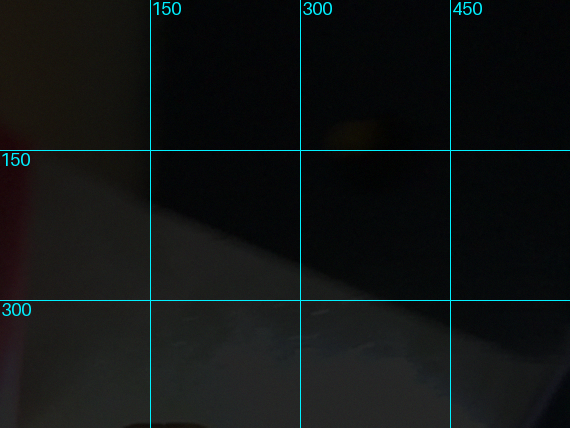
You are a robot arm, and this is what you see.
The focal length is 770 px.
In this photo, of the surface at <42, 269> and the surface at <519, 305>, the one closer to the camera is the surface at <519, 305>.
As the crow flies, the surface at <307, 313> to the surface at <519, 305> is 9.9 centimetres.
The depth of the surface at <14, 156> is 8.6 centimetres.
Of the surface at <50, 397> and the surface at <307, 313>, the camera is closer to the surface at <50, 397>.
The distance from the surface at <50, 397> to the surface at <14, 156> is 3.5 centimetres.
